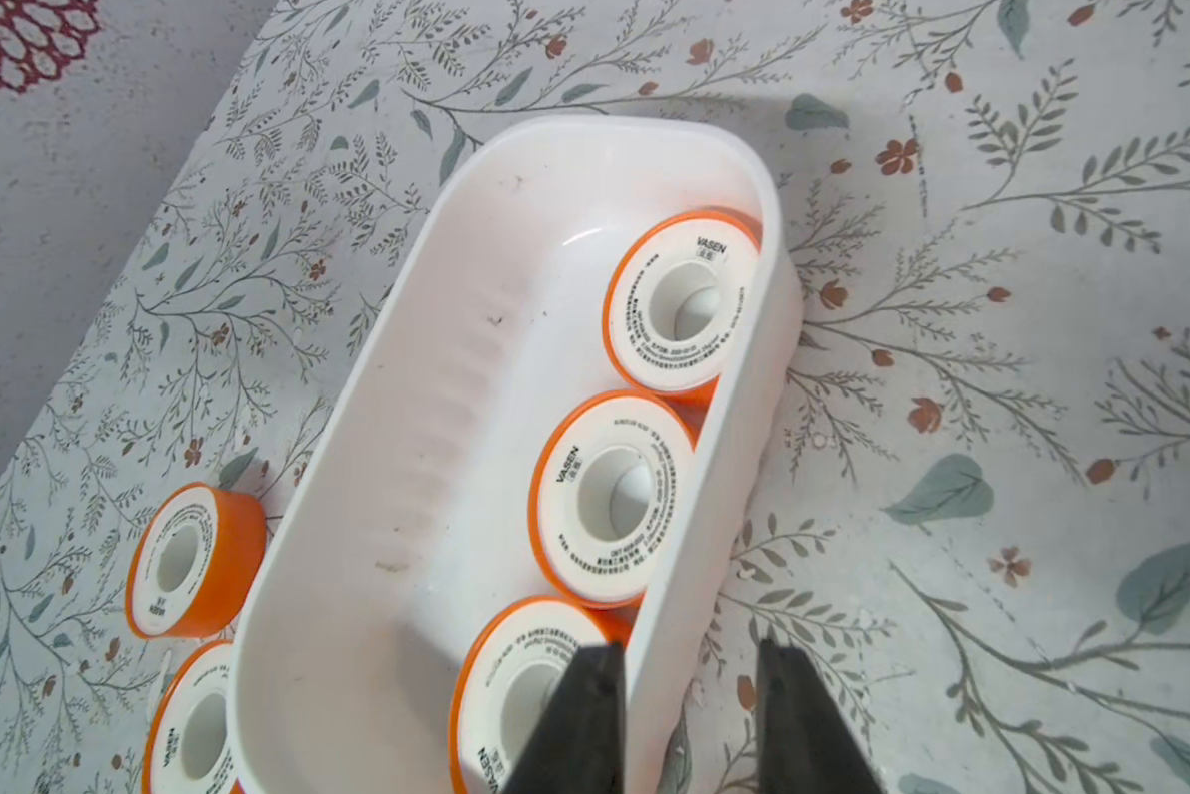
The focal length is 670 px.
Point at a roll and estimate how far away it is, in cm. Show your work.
Pixel: (678, 290)
Edges: (650, 392), (706, 209)
Apparent span = √((706 - 650)² + (392 - 209)²) = 191 px
Real span ≈ 7.3 cm
Depth = focal length · real span / apparent span = 670 · 7.3 / 191 = 25.6 cm
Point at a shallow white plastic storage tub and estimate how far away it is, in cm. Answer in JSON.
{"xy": [397, 558], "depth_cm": 29.4}
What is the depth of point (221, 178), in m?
0.549
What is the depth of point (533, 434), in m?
0.304
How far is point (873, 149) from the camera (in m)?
0.283
